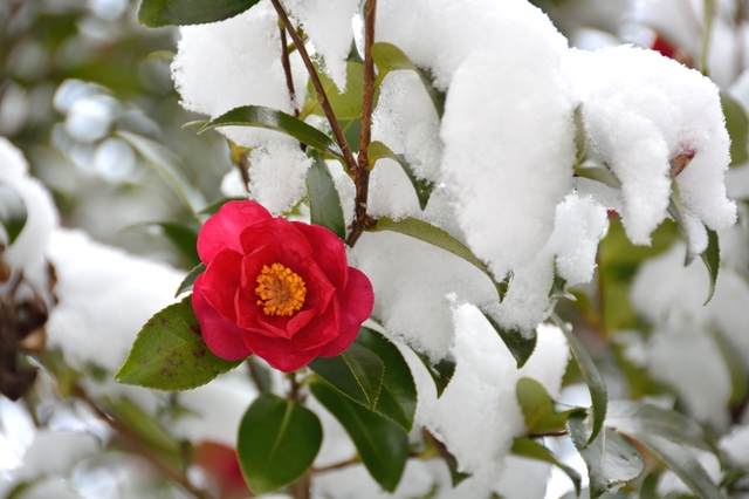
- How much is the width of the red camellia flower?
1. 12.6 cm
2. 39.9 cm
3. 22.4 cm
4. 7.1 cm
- 4.
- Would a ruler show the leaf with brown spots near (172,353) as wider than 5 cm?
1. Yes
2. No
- 2.
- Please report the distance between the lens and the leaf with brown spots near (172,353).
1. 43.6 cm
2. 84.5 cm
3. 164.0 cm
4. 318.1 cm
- 1.
